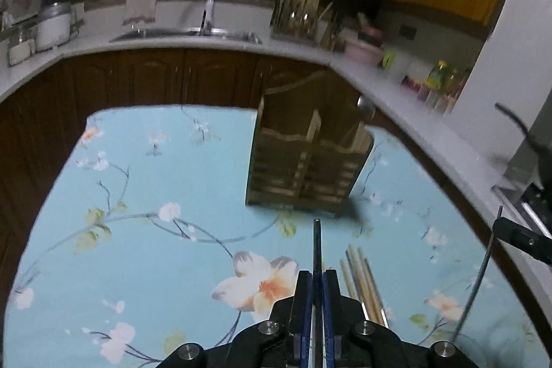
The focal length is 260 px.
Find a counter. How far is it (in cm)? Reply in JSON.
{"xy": [167, 41], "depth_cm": 86.3}
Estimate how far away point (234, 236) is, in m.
0.315
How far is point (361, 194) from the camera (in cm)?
45.9
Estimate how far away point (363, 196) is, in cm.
45.8
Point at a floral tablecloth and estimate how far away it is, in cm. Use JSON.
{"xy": [137, 239], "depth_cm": 26.1}
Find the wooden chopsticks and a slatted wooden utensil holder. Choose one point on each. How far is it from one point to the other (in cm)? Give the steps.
Wooden chopsticks: pixel (361, 273), depth ≈ 33.2 cm
Slatted wooden utensil holder: pixel (310, 163), depth ≈ 32.6 cm
Offset across the image ≈ 15.6 cm
Depth offset = 33.2 − 32.6 = 0.6 cm
Total distance = √(offset across the image² + depth offset²) = √(15.6² + 0.6²) = 15.6 cm
